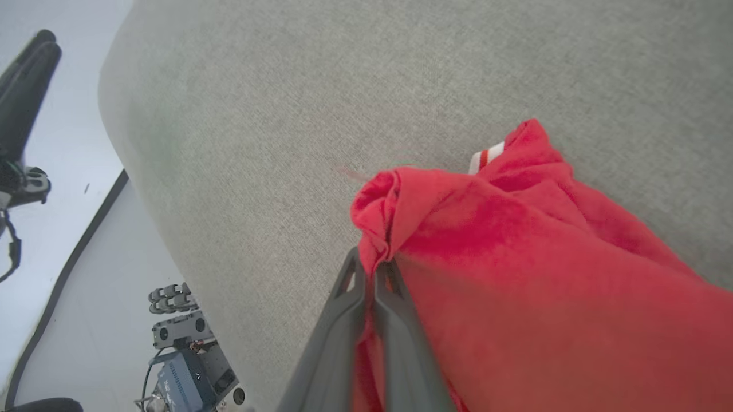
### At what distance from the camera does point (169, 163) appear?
Its depth is about 0.292 m.

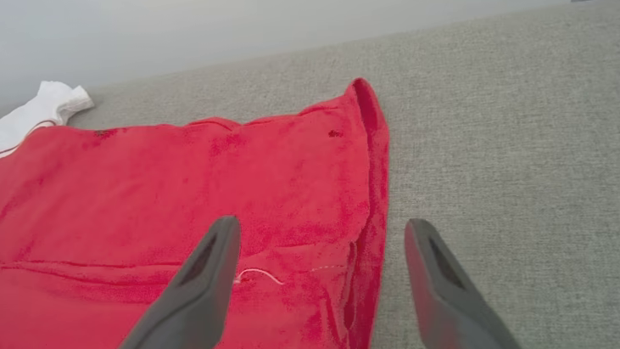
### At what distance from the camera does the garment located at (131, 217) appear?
Its depth is about 0.257 m.

